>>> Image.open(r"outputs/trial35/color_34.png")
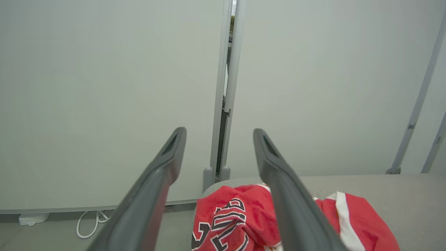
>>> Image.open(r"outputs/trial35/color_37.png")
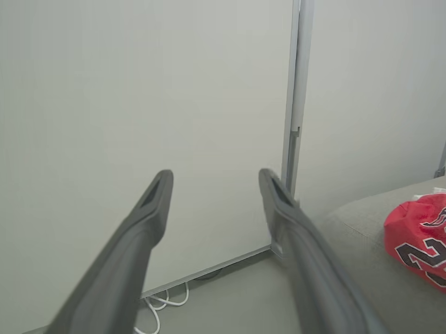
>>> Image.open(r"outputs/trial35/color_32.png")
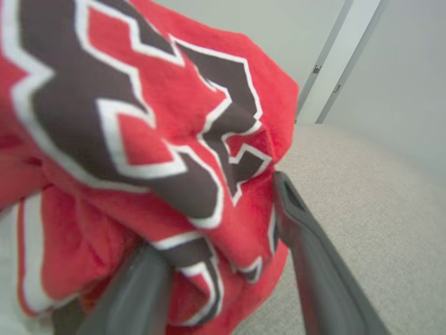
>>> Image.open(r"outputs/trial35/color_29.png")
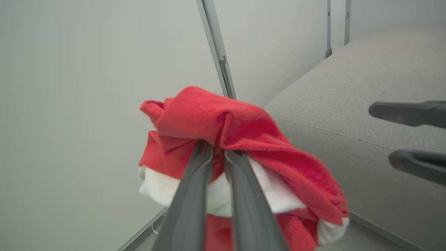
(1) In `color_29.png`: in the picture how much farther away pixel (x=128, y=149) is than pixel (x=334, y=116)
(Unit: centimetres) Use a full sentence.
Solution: Behind pixel (x=334, y=116), at a greater camera distance, sits pixel (x=128, y=149), by 11.9 centimetres.
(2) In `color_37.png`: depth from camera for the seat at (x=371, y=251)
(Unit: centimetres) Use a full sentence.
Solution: The seat at (x=371, y=251) is at a depth of 44.0 centimetres.
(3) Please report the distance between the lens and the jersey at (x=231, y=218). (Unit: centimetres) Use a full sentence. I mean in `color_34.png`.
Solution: Looking through the camera, the jersey at (x=231, y=218) is about 22.7 centimetres away.
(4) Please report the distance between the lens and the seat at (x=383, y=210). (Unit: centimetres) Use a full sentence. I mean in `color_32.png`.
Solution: The seat at (x=383, y=210) appears at a camera distance of 32.3 centimetres.
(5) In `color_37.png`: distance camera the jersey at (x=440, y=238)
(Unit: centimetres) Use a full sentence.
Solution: The distance between the camera and the jersey at (x=440, y=238) comes out to 32.2 centimetres.
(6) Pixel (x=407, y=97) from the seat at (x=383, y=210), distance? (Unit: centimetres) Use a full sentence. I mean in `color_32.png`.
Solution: The segment joining pixel (x=407, y=97) and the seat at (x=383, y=210) has a length of 61.6 centimetres.
